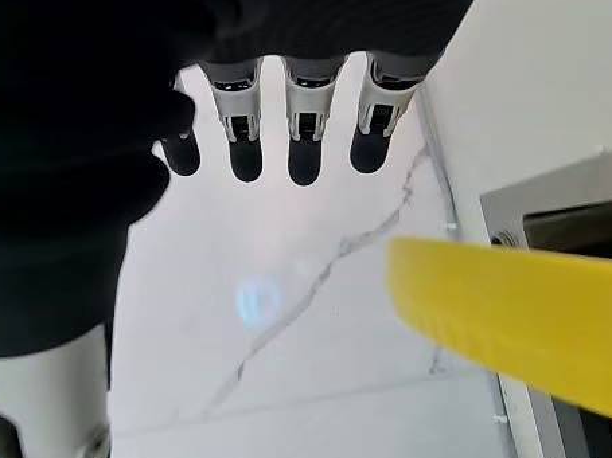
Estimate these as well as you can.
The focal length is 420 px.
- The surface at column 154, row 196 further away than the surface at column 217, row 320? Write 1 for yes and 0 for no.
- 0
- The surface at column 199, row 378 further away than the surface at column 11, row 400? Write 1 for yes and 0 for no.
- 1
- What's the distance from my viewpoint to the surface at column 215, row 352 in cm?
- Its depth is about 53.0 cm.
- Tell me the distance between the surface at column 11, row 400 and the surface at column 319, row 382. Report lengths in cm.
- Approximately 49.0 cm.
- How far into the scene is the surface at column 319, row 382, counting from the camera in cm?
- It's 52.2 cm away.
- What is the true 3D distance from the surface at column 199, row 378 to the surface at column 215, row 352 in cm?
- Estimated: 3.7 cm.
